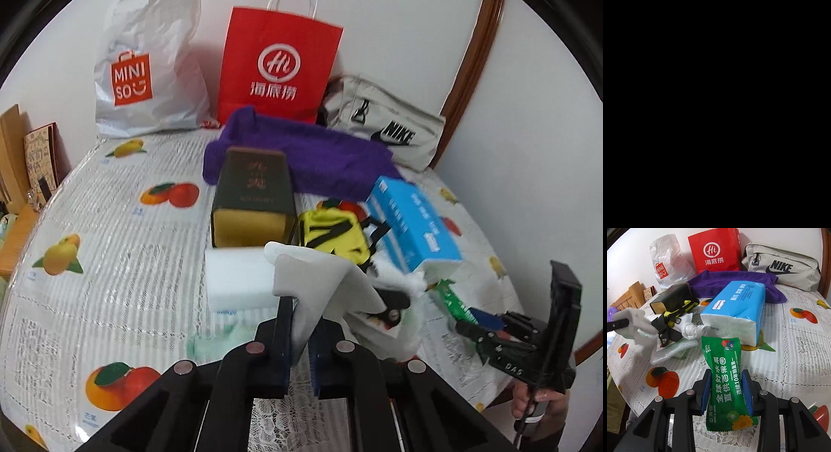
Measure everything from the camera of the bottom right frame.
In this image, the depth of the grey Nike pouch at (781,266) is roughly 28.8 centimetres.
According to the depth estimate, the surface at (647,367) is 17.9 centimetres from the camera.
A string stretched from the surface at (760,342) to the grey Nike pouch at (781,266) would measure 36.5 centimetres.
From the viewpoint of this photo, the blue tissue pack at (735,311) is 14.6 centimetres away.
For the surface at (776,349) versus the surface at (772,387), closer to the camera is the surface at (772,387).
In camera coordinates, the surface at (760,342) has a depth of 17.1 centimetres.
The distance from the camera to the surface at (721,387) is 10.2 centimetres.
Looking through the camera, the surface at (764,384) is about 12.3 centimetres away.
